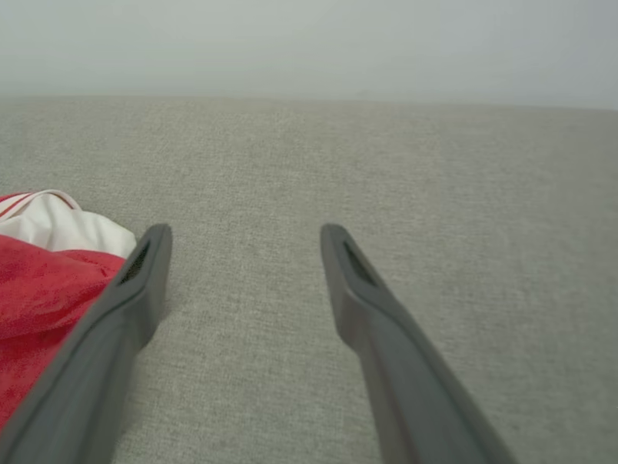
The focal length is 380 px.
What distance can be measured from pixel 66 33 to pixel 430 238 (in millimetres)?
559

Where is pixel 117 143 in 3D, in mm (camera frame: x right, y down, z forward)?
(-168, -78, 306)

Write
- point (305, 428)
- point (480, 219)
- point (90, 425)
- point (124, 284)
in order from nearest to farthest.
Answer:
point (90, 425) < point (124, 284) < point (305, 428) < point (480, 219)

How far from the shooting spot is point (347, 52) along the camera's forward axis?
0.488 metres

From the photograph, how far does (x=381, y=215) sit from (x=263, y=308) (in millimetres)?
102

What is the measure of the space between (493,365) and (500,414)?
2.3 centimetres

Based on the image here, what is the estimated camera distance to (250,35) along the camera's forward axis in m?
0.473

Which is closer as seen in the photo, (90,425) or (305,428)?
(90,425)

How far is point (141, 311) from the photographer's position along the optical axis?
8.0 centimetres

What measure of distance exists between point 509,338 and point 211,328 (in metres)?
0.153

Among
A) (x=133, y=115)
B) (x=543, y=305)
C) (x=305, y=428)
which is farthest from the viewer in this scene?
(x=133, y=115)

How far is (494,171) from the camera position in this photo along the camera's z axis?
0.961 ft

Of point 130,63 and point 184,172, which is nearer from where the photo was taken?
point 184,172

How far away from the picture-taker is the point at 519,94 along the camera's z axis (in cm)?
52.2

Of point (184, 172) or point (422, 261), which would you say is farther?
point (184, 172)

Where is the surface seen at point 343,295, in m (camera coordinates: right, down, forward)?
(0.007, 0.014, 0.088)

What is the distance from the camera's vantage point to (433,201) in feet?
0.885

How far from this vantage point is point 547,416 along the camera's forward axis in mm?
189

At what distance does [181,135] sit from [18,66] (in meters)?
0.445

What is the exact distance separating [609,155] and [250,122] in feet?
0.926

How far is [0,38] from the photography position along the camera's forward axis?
0.482 metres

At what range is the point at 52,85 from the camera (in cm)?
53.9

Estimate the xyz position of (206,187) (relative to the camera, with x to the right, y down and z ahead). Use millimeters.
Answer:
(-76, -33, 269)
